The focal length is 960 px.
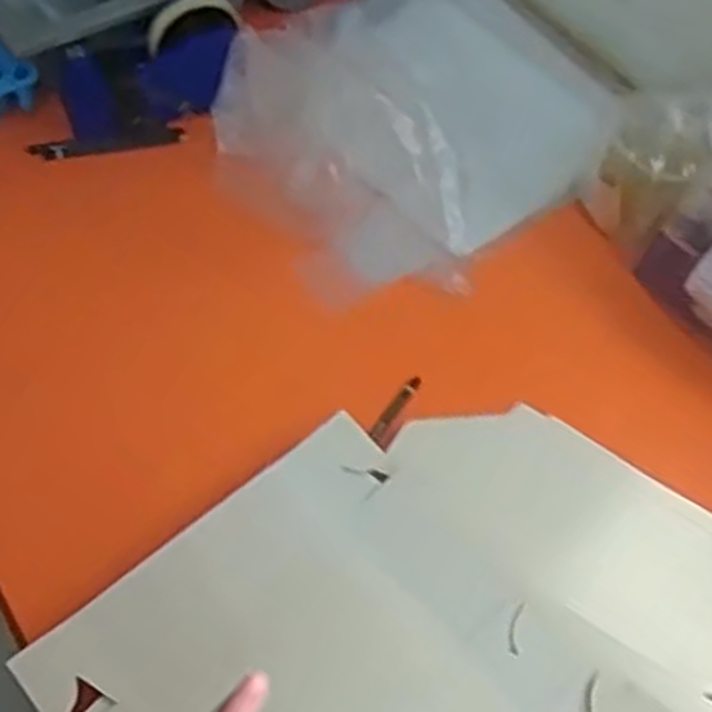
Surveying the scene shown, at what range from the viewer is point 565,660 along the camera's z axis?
0.63 m

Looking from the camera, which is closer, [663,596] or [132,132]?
[663,596]

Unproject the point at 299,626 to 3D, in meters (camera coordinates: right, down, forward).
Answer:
(-0.038, 0.174, 0.620)

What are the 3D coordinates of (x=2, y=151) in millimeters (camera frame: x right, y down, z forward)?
(-309, -178, 810)

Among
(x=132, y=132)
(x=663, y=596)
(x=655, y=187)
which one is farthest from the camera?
(x=132, y=132)

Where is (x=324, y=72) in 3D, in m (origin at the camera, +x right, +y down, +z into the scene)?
(-0.025, -0.206, 0.703)

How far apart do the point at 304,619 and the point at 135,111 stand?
18.42 inches

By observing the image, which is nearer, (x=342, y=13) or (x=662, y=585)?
(x=662, y=585)

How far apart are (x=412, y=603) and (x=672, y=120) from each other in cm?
41.4

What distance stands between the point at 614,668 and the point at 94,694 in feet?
1.06

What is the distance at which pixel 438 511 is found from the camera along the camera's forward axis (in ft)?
2.19

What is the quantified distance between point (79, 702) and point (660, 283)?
54.6cm

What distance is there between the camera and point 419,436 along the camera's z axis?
70.3cm

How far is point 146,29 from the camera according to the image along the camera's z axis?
2.692 ft

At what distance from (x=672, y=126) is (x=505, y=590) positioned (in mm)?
372

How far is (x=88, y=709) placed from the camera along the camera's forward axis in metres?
0.57

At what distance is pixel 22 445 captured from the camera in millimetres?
768

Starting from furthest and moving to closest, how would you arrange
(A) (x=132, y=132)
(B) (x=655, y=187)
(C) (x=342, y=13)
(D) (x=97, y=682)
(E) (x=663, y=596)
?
1. (C) (x=342, y=13)
2. (A) (x=132, y=132)
3. (B) (x=655, y=187)
4. (E) (x=663, y=596)
5. (D) (x=97, y=682)

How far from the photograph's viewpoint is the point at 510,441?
0.71 meters

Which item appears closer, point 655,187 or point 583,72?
point 655,187

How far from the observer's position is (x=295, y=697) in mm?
605

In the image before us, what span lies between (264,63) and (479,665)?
0.45m

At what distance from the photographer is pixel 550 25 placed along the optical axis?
39.33 inches
